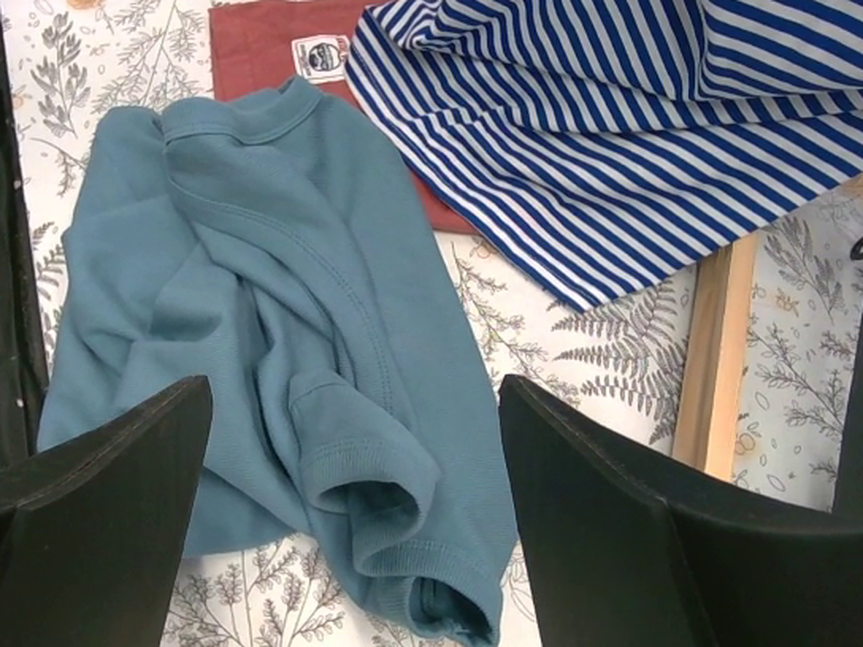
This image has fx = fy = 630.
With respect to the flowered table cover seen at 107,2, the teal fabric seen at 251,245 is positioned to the right in the frame.
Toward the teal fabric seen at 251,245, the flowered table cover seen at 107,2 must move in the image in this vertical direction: down.
